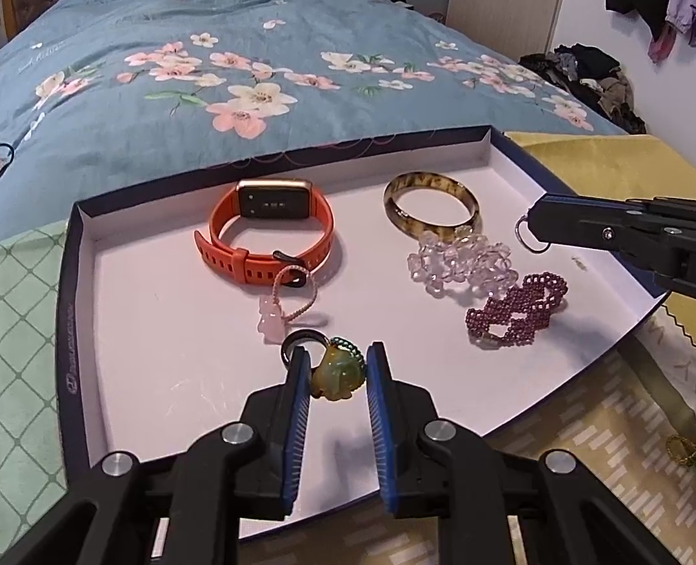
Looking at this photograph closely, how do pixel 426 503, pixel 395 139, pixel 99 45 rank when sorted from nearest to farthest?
pixel 426 503
pixel 395 139
pixel 99 45

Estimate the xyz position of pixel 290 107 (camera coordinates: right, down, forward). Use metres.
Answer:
(-0.073, -0.223, 0.470)

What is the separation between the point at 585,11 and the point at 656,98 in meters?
0.541

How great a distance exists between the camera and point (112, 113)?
15.41 inches

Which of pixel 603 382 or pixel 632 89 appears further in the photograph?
pixel 632 89

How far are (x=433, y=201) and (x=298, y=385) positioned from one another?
18.4 cm

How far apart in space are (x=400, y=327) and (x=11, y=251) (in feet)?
0.795

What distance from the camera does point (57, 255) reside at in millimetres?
194

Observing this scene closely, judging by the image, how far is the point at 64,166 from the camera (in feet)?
1.093

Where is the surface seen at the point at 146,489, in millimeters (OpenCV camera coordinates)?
(-41, 44, 67)

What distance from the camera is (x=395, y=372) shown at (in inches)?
6.74

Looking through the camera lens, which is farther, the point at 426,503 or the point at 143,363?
the point at 143,363

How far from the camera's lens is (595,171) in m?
0.316

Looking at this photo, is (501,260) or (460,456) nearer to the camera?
(460,456)

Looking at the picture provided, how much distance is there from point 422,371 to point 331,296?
0.058 meters

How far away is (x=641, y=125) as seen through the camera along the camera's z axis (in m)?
1.210

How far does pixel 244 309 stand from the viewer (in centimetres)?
18.5

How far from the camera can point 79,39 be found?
643mm

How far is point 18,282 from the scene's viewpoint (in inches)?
6.92

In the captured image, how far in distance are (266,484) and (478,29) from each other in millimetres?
2572

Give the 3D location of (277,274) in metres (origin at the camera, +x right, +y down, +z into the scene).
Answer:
(-0.034, -0.004, 0.187)

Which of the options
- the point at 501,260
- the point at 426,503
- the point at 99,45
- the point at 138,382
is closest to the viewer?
the point at 426,503

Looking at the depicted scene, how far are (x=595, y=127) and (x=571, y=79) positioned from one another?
94.4cm
